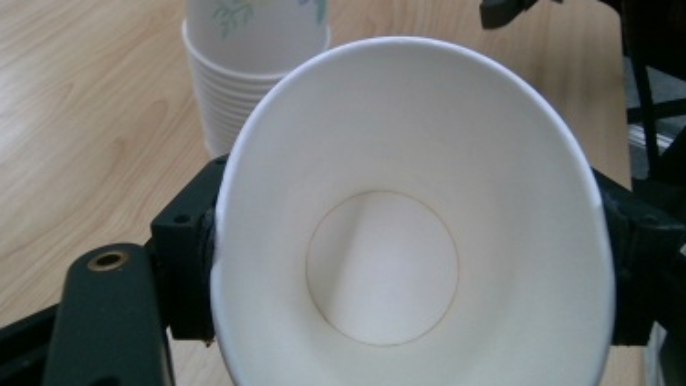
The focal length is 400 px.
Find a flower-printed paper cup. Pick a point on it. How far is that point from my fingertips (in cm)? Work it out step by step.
Where the fingertips would meet: at (386, 177), depth ≈ 11.2 cm
Flower-printed paper cup: at (258, 28), depth ≈ 16.6 cm
Forward = object depth - fingertip depth = 16.6 - 11.2 = 5.4 cm
Right of the fingertips ≈ -4.9 cm
Down from the fingertips ≈ -6.1 cm
Straight-line distance = √(forward² + right² + down²) = √(5.4² + (-4.9)² + (-6.1)²) = 9.5 cm
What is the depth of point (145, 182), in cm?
24.7
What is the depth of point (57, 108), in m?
0.268
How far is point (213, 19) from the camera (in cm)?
16.4
